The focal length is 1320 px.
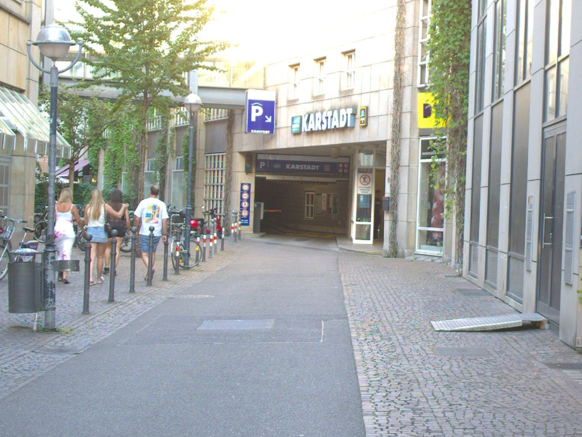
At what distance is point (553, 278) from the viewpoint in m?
16.1

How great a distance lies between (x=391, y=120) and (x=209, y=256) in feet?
27.5

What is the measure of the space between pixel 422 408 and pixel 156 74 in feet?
84.0

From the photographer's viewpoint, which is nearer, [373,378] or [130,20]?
[373,378]

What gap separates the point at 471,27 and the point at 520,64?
690cm

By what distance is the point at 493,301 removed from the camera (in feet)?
64.4

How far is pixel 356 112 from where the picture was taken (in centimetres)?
3960

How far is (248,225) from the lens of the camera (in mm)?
45354

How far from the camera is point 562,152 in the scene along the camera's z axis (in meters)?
15.7

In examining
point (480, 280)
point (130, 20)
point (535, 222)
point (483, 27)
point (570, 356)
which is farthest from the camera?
point (130, 20)

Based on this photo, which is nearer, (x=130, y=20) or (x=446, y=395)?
(x=446, y=395)

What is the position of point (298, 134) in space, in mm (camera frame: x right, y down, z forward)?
(250, -2854, 45003)

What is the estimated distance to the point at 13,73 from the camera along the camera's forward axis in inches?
1126

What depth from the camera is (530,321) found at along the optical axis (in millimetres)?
15154

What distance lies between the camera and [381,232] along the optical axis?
42449 mm

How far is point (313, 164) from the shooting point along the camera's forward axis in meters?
50.3

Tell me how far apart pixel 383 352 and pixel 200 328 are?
317 cm

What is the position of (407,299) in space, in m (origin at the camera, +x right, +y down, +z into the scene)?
(1.75, 1.22, 19.84)

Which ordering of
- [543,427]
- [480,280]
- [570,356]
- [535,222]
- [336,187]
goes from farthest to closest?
[336,187], [480,280], [535,222], [570,356], [543,427]

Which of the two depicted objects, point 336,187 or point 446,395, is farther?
point 336,187

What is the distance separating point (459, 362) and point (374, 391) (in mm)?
2008

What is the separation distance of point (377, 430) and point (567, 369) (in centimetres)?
383

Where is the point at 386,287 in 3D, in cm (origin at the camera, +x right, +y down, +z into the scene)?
(163, 117, 2252)
